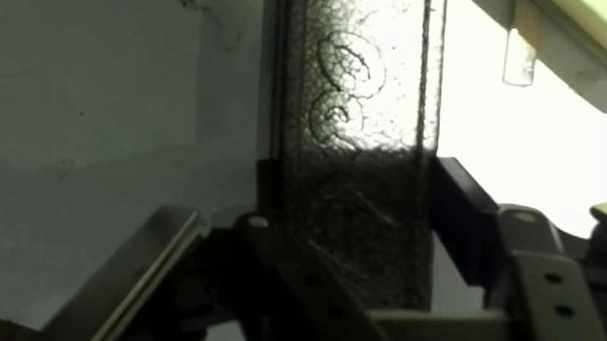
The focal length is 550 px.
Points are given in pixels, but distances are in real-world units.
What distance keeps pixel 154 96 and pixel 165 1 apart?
34 millimetres

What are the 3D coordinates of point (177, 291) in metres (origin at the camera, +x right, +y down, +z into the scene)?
(-0.026, 0.025, 0.112)

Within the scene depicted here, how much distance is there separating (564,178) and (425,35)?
0.08m

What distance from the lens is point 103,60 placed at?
19.2 centimetres

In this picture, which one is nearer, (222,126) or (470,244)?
(470,244)

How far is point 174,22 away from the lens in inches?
7.50

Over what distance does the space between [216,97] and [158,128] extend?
0.94 inches

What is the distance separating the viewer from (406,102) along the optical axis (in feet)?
0.55

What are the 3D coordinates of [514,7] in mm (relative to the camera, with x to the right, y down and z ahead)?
(73, -57, 192)

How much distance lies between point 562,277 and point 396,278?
0.07m

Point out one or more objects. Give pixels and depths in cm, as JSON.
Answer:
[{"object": "duster", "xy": [367, 72], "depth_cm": 16.7}, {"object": "white table", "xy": [35, 91], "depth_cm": 19.2}]

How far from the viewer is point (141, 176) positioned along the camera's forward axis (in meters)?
0.20

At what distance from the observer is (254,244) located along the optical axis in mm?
114

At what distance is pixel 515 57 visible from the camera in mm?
195

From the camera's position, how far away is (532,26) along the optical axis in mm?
193

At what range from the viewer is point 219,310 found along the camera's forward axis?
4.75 inches

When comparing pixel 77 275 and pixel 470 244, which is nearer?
pixel 470 244

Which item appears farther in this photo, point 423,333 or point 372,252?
point 372,252
